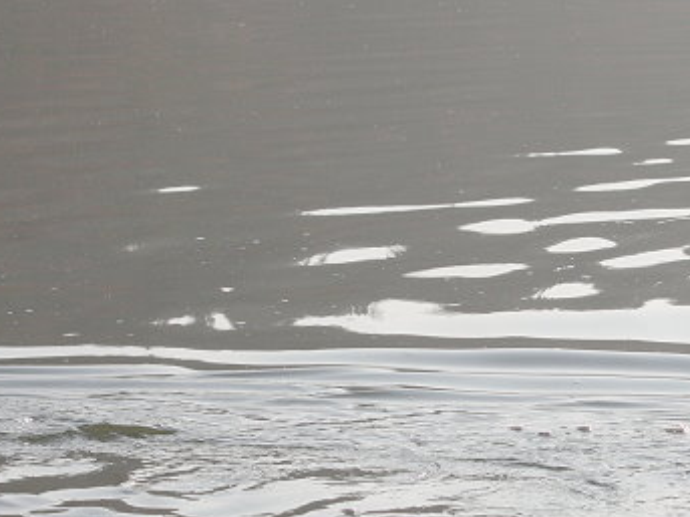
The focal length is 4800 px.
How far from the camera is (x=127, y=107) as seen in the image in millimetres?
33365

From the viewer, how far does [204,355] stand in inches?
780

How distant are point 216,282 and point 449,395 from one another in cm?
476

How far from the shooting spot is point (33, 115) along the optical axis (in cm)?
3283

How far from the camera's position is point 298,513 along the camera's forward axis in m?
15.0

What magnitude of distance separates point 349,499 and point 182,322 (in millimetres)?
5806

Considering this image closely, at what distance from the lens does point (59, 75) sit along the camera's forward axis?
3621cm

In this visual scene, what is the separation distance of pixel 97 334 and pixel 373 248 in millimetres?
4197

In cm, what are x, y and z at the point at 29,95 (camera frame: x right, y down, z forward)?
(-225, -116, 3443)

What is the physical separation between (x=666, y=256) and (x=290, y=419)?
7.01 meters

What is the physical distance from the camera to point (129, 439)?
1673 centimetres

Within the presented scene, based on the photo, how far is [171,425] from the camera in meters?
17.1

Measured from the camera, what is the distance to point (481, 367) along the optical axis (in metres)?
19.3

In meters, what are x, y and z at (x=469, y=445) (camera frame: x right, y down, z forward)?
(0.43, 0.65, 16.65)

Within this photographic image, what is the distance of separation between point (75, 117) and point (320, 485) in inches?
672

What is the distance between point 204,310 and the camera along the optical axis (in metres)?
21.5

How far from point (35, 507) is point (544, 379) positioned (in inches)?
156

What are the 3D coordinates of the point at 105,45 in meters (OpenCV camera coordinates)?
(-1.94, -1.73, 39.18)

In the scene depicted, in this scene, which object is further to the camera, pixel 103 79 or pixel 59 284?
pixel 103 79
